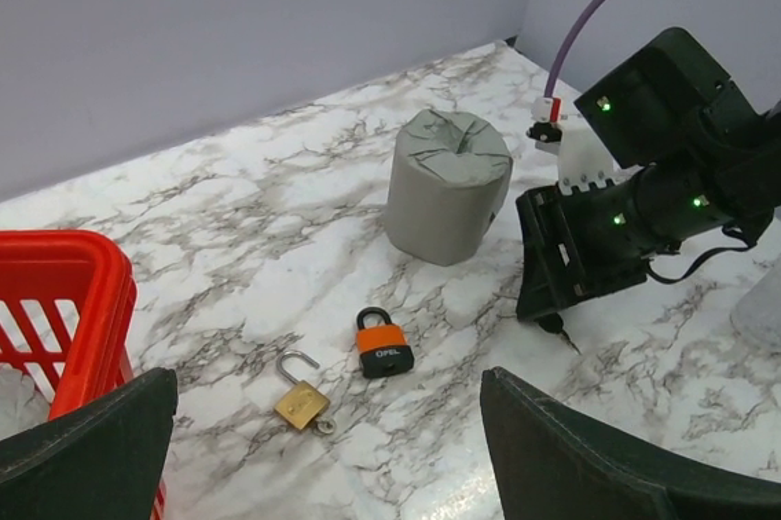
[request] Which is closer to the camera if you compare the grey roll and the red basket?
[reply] red basket
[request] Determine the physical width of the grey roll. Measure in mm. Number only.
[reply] 107
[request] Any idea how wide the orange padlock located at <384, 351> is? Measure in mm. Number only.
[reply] 40
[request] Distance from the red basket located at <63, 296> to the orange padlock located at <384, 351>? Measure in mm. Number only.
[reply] 272
